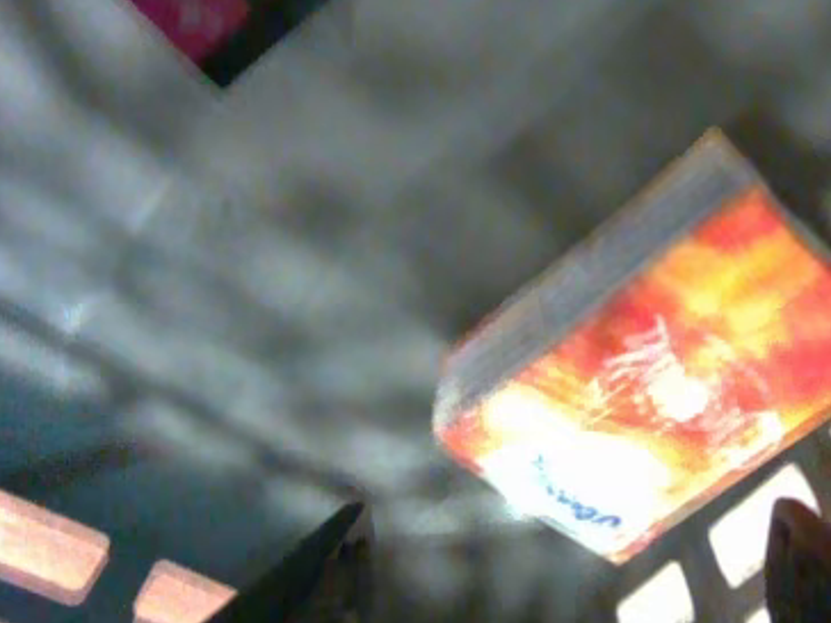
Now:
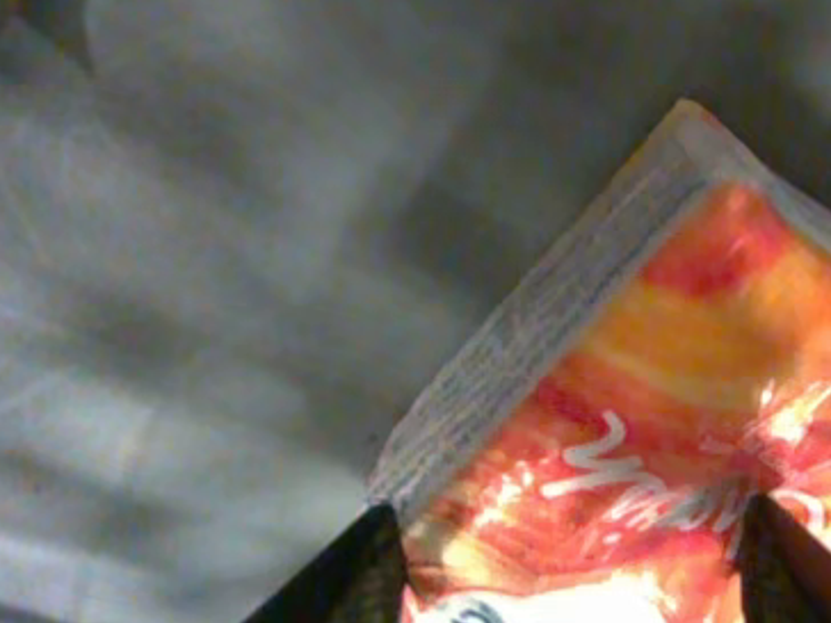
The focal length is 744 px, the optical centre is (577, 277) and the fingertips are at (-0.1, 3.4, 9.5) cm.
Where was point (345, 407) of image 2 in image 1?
[449, 291]
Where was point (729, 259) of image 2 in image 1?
[745, 228]
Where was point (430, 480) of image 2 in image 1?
[518, 354]
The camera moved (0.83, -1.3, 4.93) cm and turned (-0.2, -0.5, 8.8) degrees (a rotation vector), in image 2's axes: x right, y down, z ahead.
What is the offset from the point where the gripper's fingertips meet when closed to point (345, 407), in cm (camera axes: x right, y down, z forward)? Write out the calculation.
Match in image 1: (449, 291)
Lens distortion: small
Corrected for the turn = (449, 291) rotated by (0.2, 0.5, -8.8) degrees = (459, 307)
Parallax in x = 459 - 345 = 114 px
Pixels from centre = 459 - 577 = -118 px
Depth = (focal length · move right - pixels from centre · move ahead) / parallax = (744 · 0.83 - (-118) · 4.93) / 114 = (617.52 - (-581.74)) / 114 = 1199.26 / 114 = 10.5 cm
Right of the camera = (x - centre x) · depth / focal length = (345 - 577) · 10.5 / 744 = -3.3 cm
Down from the camera = (y - centre y) · depth / focal length = (407 - 277) · 10.5 / 744 = 1.8 cm
From the fingertips = (right, down, depth) - fingertips = (-3.3, 1.8, 10.5) - (-0.1, 3.4, 9.5) = (-3.2, -1.6, 1.0) cm
Is that point where the fingertips would close? no
